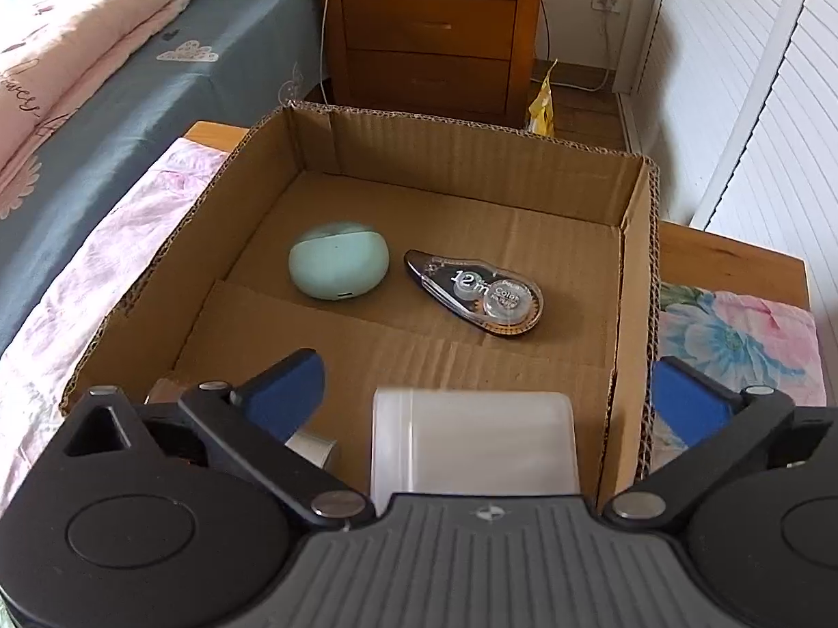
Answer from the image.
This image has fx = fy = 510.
Question: Work out how long the correction tape dispenser at [477, 294] is. Measure in cm. Number only.
Answer: 8.4

Question: Which of these is closer to the viewer: the mint green oval case at [338, 260] or the frosted white plastic container at [474, 439]?
Answer: frosted white plastic container

Question: is the mint green oval case at [338, 260] thinner than 11 cm across
Answer yes or no.
Answer: yes

Question: Tell me the distance from the viewpoint to the nightstand at [433, 22]. Measure in cm. Number only.
Answer: 100.5

Question: Based on this photo, what's the distance between the bed at [98, 43] and the frosted white plastic container at [474, 439] (cm)? Number only.
Answer: 88.2

